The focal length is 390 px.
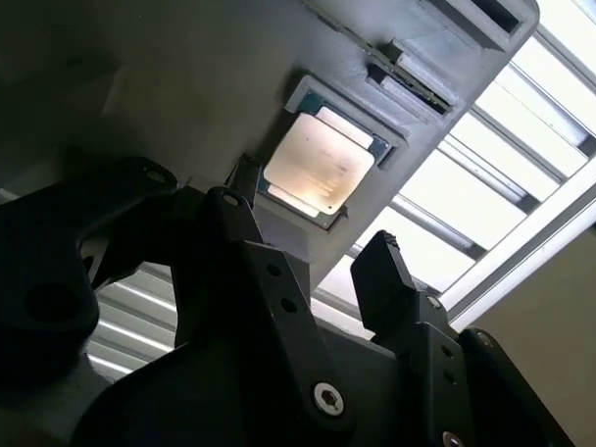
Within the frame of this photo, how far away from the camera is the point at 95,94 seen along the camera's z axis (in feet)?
0.579

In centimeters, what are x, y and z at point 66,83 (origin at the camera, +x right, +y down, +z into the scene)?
(-10.4, -6.3, 17.4)

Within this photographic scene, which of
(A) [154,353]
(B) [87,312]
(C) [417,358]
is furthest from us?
(A) [154,353]

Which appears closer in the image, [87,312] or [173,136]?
[87,312]

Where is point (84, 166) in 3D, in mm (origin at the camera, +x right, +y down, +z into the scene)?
(-108, -29, 196)

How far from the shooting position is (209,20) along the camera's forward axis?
0.530 ft

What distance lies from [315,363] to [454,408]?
3.1 cm

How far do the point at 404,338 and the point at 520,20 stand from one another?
0.407 feet

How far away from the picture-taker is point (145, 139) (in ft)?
0.617

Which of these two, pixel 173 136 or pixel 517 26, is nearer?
pixel 517 26

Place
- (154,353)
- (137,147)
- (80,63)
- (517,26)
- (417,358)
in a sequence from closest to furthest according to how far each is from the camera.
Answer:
(417,358) < (517,26) < (80,63) < (137,147) < (154,353)

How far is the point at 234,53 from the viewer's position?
16.8 centimetres

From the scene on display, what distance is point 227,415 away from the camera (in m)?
0.062

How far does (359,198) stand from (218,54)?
0.316 feet

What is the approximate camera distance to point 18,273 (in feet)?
0.199

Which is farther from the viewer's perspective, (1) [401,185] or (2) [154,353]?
(2) [154,353]

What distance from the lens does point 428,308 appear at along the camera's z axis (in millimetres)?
115

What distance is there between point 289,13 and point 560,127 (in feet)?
0.479

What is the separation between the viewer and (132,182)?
96mm

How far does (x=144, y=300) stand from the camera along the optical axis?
25.1 cm

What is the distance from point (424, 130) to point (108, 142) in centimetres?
15.3

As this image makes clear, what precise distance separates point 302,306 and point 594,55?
19.2cm

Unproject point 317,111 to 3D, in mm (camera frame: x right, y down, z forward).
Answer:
(8, -49, 169)
